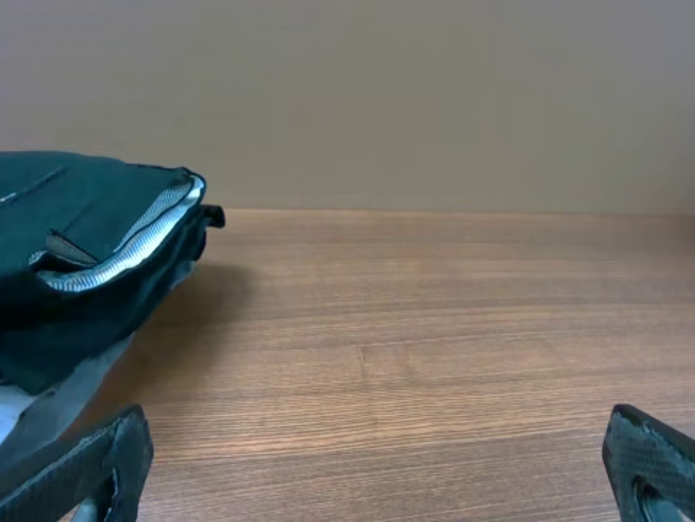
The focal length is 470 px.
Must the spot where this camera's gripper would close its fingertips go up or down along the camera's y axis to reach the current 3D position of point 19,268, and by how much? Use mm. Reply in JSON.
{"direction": "up", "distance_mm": 30}

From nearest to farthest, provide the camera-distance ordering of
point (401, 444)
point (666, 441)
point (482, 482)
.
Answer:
1. point (666, 441)
2. point (482, 482)
3. point (401, 444)

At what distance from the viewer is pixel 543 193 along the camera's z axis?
65.1 cm

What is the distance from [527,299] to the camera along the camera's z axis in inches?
18.31

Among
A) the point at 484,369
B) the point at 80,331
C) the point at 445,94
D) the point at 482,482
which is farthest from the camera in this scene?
the point at 445,94

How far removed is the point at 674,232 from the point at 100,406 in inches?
28.45

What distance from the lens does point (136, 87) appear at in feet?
1.731

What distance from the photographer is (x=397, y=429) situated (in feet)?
1.035

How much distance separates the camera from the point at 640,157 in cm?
63.8

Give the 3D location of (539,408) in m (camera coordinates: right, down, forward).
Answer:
(0.142, 0.109, 0.337)

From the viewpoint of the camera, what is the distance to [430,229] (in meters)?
0.594

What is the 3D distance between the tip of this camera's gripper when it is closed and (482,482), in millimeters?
227

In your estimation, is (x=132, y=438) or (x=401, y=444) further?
(x=401, y=444)

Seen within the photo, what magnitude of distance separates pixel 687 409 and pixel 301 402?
0.295m

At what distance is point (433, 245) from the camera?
0.554m

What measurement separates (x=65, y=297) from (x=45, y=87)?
37.8cm

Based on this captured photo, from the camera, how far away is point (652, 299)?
480mm

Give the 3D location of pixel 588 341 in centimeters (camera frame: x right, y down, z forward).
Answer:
(21.9, 7.3, 41.0)

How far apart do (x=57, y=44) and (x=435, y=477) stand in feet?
1.776

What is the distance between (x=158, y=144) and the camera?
562 millimetres

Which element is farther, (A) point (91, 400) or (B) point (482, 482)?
(A) point (91, 400)

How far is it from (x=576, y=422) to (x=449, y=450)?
0.338 feet

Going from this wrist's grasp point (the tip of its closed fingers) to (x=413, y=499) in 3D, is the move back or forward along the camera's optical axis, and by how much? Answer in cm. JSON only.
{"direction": "forward", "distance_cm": 17.6}

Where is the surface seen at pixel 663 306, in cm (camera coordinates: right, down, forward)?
(33.4, 4.8, 47.0)

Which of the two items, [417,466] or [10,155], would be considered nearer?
[417,466]

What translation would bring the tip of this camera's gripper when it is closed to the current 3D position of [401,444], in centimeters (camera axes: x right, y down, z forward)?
(3.0, 8.6, 21.0)

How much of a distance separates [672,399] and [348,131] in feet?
1.424
